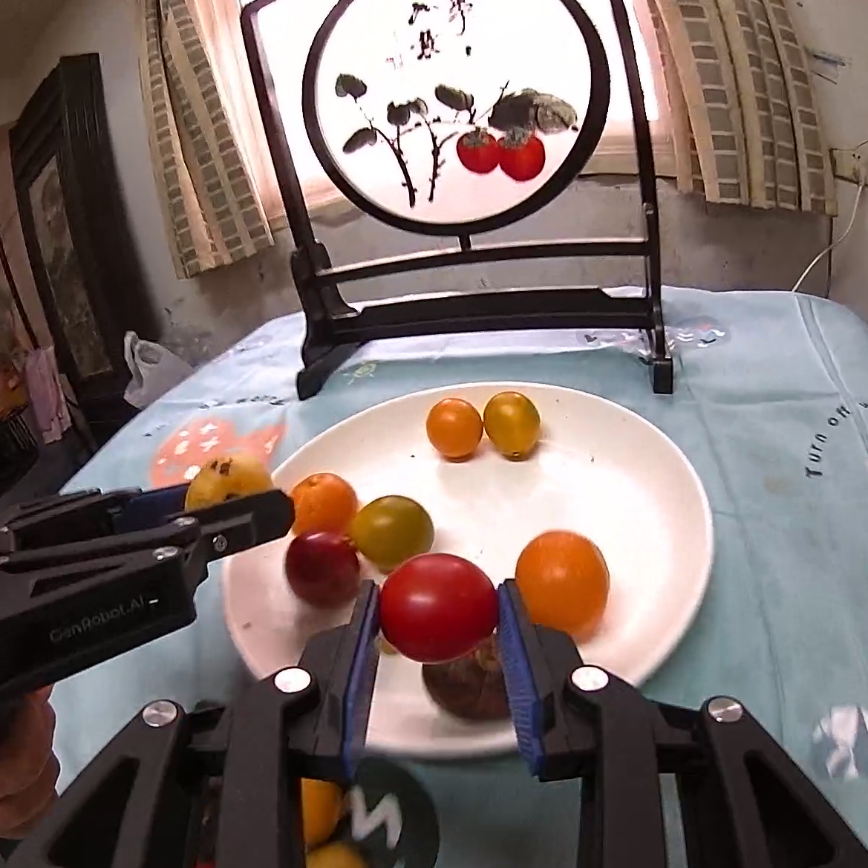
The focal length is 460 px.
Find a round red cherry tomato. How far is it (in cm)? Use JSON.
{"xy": [438, 604], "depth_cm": 10.7}
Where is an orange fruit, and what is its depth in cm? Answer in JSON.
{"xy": [561, 575], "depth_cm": 16.6}
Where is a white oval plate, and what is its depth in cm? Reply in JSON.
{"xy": [607, 477], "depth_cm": 25.9}
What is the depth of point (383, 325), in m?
0.452
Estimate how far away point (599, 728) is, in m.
0.065
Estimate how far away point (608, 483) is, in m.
0.256
